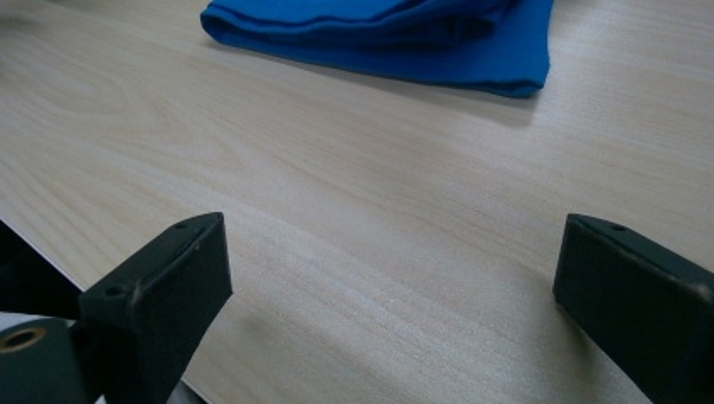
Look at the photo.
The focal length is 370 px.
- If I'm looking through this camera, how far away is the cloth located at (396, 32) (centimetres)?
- 15.4 centimetres.
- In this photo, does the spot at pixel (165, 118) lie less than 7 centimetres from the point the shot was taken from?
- No.
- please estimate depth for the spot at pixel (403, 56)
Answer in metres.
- I'd say 0.164 metres.
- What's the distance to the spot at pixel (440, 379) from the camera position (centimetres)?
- I'd say 8.9 centimetres.
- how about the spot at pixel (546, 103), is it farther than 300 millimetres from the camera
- No.
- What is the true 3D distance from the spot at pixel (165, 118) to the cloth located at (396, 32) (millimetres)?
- Best guess: 107 millimetres.
